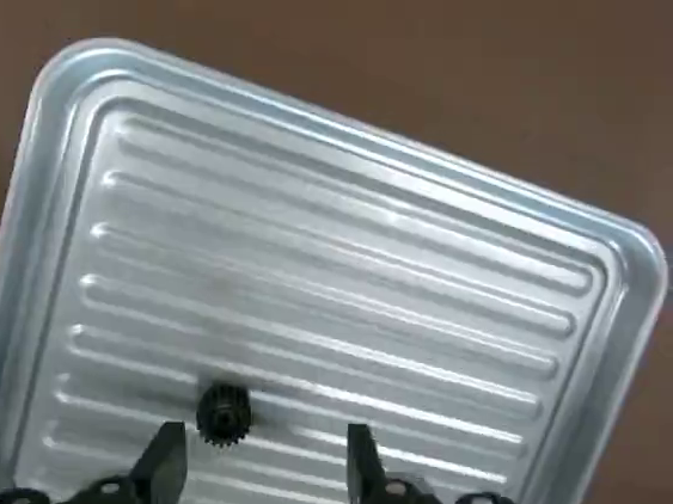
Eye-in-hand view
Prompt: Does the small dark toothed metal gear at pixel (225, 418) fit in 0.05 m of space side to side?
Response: yes

